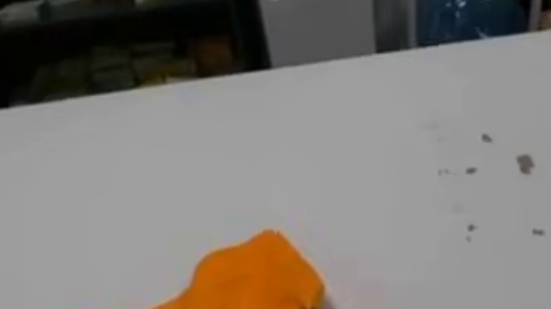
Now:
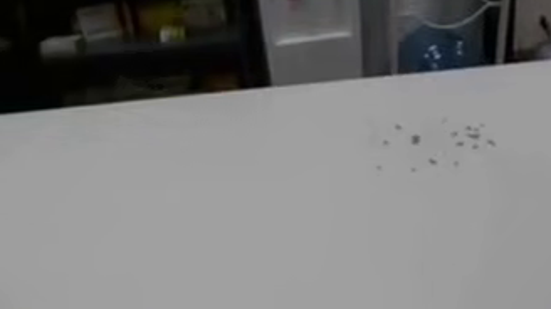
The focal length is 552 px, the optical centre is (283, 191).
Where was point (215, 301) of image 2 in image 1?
out of view
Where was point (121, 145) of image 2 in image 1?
[30, 185]
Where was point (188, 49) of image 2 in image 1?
[169, 9]
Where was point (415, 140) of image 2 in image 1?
[530, 167]
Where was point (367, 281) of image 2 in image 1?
out of view
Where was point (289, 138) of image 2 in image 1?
[304, 167]
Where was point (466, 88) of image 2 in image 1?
out of view
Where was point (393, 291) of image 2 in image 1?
out of view
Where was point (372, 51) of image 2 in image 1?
out of view
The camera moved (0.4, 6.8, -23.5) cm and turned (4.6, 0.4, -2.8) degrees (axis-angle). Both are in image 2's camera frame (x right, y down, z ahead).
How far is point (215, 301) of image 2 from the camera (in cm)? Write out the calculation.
Same point in image 1: out of view, so can't triangulate
Depth by eye ≈ 39.7 cm
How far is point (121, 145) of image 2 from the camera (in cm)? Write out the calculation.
Same point in image 1: (30, 185)
Lens distortion: small
With the camera's turn undone = (30, 185) rotated by (-4.6, -0.4, 2.8) degrees = (24, 217)
Parallax in x = 24 − 121 = -97 px
Pixels from centre = 24 − 283 = -259 px
Depth = (focal length × move right − pixels from centre × move ahead) / parallax = (552 × 0.4 − (-259) × (-23.5)) / (-97) = (220.8 − 6086.5) / (-97) = -5865.7 / (-97) = 60.5 cm
